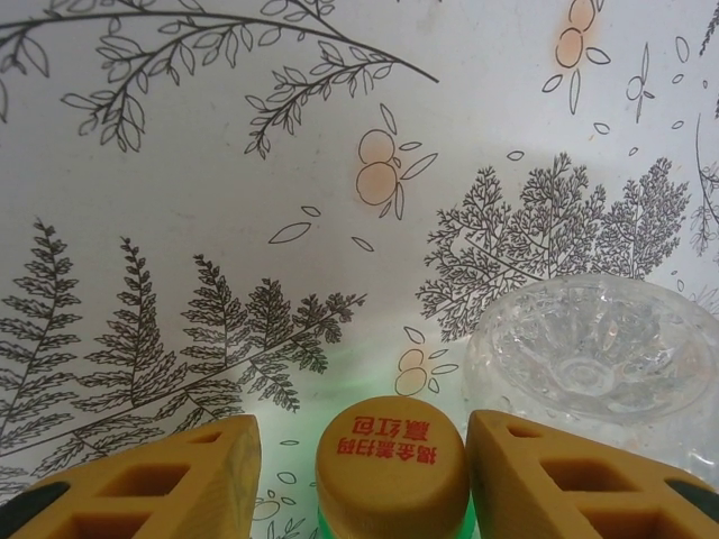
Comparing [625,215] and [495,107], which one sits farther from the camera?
[625,215]

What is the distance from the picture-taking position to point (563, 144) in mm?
120

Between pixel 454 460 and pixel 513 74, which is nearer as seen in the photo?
pixel 454 460

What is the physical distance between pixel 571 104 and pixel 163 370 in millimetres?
119

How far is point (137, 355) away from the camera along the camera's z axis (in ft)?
0.282

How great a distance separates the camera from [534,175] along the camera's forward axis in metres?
0.119

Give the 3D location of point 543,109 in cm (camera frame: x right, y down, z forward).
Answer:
(4.8, -4.1, 11.2)

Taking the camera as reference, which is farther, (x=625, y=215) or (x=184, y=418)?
(x=625, y=215)

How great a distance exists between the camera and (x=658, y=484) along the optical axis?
6.1cm

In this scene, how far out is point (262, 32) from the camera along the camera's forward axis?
0.076 meters

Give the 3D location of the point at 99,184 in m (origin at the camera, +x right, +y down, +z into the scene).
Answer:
(-0.042, -0.014, 0.072)

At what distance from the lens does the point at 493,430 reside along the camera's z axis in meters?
0.079

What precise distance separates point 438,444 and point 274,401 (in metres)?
0.042

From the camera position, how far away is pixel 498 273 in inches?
4.99

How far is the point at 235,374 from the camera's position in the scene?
98 millimetres

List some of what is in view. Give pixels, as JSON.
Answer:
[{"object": "clear bottle", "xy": [594, 358]}]

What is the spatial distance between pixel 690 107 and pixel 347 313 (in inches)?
5.18

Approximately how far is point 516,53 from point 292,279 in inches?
2.88
